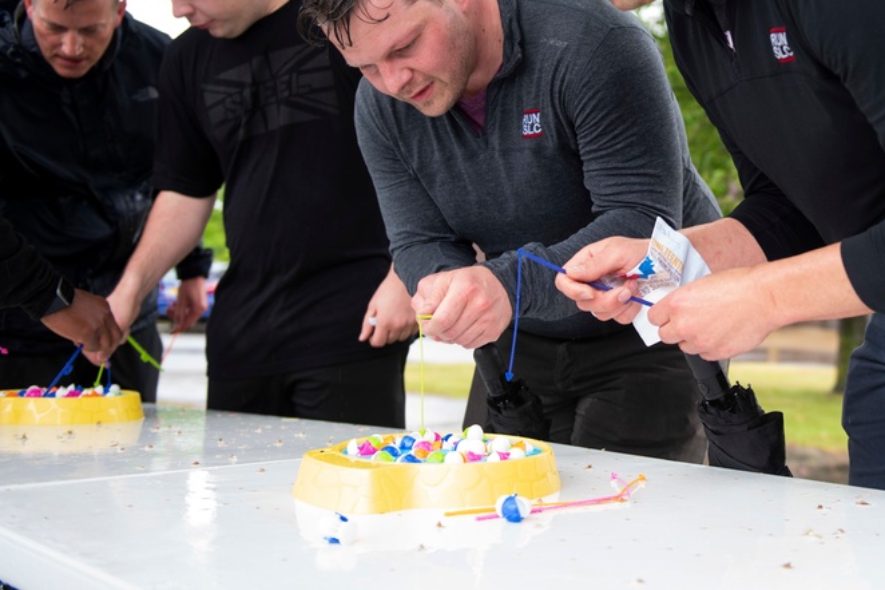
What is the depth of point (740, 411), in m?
2.291
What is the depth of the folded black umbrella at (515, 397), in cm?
265.8
